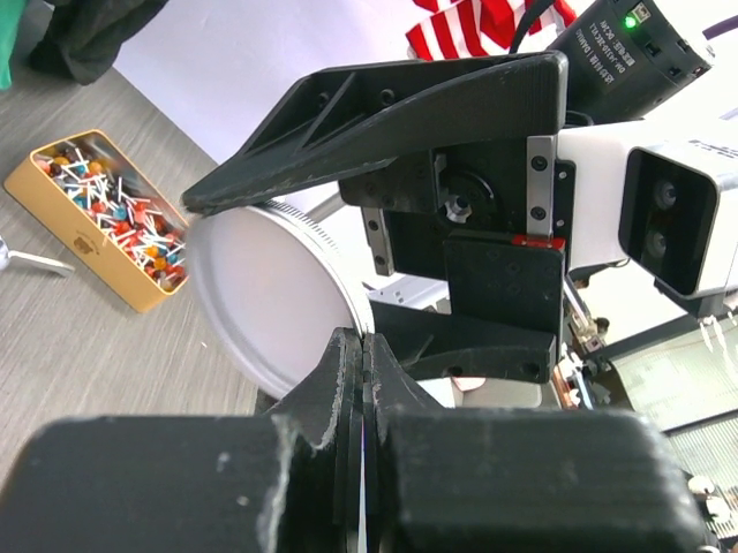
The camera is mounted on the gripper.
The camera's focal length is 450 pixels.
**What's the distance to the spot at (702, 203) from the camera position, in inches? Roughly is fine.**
5 in from the camera.

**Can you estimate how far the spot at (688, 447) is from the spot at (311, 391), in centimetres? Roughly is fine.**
Estimated: 400 cm.

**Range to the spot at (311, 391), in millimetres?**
The camera is 89 mm from the spot at (311, 391).

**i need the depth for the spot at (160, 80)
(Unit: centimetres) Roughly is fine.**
About 71 cm.

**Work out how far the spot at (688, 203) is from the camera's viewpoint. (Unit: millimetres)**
It's roughly 135 mm from the lens.

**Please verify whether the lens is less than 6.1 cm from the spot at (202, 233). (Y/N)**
N

